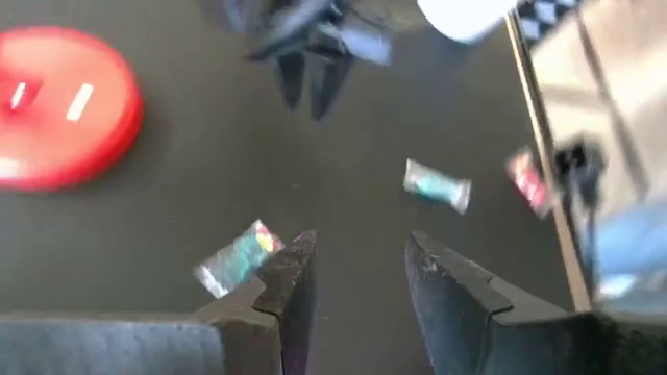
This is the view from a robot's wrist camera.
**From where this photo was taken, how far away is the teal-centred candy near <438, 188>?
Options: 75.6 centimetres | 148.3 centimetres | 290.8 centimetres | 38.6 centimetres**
38.6 centimetres

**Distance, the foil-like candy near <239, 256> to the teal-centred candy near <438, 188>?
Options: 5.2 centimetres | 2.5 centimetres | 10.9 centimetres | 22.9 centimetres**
22.9 centimetres

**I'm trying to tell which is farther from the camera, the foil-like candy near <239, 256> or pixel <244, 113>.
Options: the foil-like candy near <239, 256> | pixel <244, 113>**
pixel <244, 113>

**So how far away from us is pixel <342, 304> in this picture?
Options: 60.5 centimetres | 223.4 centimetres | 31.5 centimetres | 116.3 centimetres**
31.5 centimetres

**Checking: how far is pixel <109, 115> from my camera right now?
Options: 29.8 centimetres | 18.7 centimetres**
29.8 centimetres

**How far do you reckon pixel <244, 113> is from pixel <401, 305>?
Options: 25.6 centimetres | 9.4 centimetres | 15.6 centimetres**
25.6 centimetres

